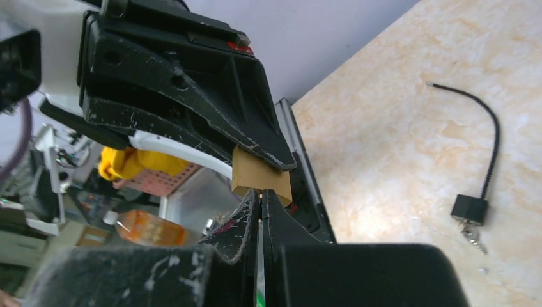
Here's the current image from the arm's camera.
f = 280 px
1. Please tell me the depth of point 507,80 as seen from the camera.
Somewhere near 397 millimeters.
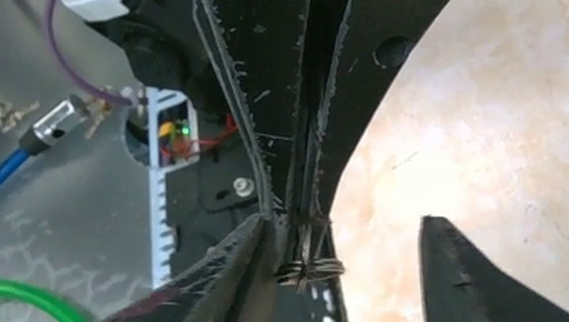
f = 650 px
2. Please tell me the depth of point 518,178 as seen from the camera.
Somewhere near 389 millimeters.
